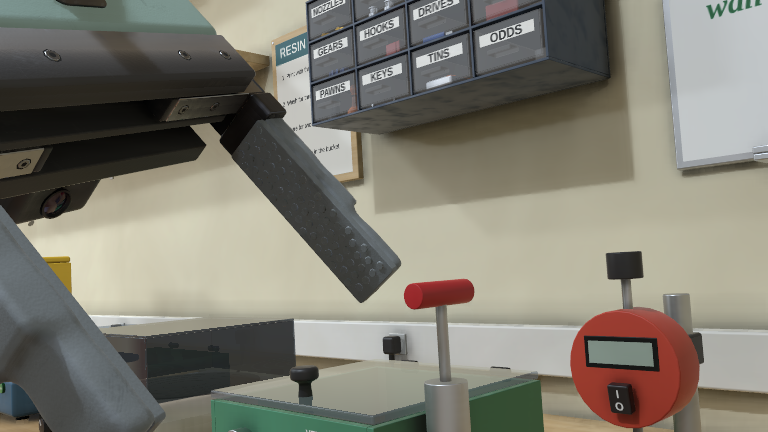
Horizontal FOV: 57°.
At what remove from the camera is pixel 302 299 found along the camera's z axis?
144.4 cm

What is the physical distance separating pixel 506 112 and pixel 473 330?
343 mm

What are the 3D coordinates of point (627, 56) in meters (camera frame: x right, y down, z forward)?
(0.330, -0.216, 0.952)

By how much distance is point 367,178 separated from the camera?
1310 millimetres

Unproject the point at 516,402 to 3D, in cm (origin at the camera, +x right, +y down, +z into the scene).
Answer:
(13.5, 19.0, 71.6)

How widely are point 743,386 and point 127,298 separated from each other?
165.6 cm

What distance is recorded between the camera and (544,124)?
1043 millimetres

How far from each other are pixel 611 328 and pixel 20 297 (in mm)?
370

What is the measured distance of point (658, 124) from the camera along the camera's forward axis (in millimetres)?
921

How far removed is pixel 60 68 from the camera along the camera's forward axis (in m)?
0.182

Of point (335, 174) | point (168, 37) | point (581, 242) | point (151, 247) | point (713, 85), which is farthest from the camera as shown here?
point (151, 247)

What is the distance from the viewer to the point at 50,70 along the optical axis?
0.179 metres

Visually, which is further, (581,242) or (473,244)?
(473,244)

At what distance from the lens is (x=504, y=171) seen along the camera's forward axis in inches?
43.02

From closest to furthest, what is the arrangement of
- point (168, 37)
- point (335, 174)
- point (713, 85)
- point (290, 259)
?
point (168, 37) < point (713, 85) < point (335, 174) < point (290, 259)

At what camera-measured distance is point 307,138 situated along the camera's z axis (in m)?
1.413

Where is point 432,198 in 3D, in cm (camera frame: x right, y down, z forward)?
(8.3, -3.0, 119.7)

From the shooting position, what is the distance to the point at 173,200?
1.823 metres

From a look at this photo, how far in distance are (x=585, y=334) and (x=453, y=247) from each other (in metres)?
0.713

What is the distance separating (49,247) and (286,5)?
1.450 meters

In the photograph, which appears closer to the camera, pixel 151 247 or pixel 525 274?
pixel 525 274

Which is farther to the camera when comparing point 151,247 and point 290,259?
point 151,247

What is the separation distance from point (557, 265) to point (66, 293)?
0.933 meters
